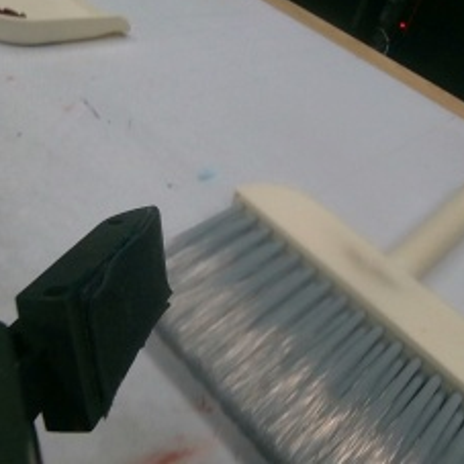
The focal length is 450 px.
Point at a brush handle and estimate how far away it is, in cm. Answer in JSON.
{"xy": [452, 219], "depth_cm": 25.8}
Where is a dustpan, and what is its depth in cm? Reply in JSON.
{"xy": [50, 19], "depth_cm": 29.8}
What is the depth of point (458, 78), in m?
1.780
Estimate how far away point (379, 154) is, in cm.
32.8
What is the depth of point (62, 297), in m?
0.063
